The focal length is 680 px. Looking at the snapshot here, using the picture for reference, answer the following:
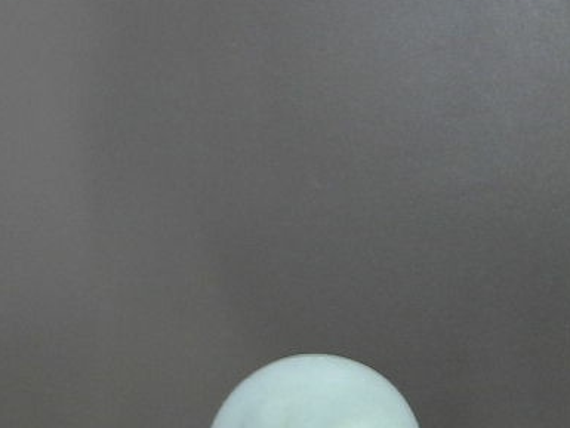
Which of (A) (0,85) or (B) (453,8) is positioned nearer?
(B) (453,8)

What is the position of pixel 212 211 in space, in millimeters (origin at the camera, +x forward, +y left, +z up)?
(339, 36, 2)

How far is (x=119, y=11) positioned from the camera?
0.368 meters

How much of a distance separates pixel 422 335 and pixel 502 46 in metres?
0.141

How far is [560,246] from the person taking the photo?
0.304 meters

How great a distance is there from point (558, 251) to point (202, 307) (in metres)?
0.166

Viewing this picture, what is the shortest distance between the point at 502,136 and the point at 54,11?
0.817 feet

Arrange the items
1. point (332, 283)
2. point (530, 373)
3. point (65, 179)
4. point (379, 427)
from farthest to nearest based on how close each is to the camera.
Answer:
point (65, 179), point (332, 283), point (530, 373), point (379, 427)

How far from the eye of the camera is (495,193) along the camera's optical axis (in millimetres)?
313

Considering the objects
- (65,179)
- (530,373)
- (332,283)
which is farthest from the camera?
(65,179)

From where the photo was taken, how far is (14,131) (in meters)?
0.368

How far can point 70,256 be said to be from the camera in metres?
0.350

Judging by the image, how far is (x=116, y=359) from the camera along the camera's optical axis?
1.102 feet

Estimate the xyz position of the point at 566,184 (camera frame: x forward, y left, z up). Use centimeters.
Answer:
(30.8, -12.6, 1.3)

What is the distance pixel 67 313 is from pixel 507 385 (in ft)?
0.694

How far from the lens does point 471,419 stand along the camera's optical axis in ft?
0.984

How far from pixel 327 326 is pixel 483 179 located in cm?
9.8

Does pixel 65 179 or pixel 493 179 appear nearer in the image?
pixel 493 179

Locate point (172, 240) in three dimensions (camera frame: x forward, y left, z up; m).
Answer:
(0.340, 0.056, -0.013)

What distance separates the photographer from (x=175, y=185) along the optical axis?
1.131ft

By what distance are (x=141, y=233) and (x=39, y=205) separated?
60 mm

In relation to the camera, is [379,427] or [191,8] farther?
[191,8]

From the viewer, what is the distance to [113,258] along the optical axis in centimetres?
34.5
